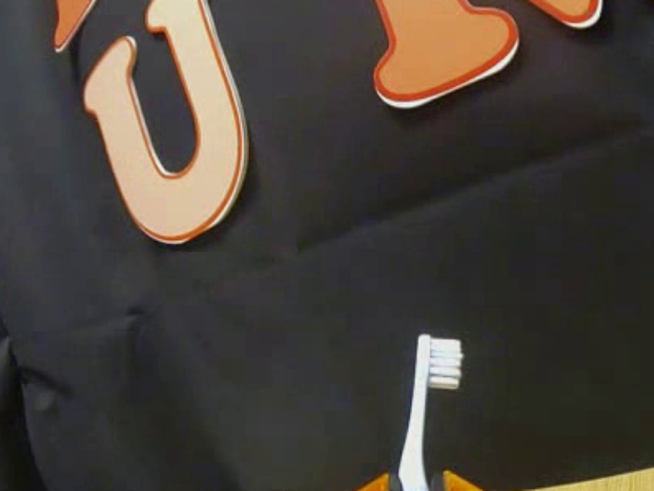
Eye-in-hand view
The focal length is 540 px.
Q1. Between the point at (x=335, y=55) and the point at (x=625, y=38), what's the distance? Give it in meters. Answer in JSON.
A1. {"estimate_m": 0.223}

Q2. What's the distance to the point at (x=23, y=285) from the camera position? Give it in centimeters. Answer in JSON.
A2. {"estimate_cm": 69.1}

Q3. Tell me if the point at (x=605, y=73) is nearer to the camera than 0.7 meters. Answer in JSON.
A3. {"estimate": true}

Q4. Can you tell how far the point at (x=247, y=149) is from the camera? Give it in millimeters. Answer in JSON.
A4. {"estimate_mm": 473}

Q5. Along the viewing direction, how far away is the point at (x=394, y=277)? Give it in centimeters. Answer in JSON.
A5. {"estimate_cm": 41.4}

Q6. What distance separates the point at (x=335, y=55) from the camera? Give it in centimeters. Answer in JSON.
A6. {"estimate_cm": 40.2}

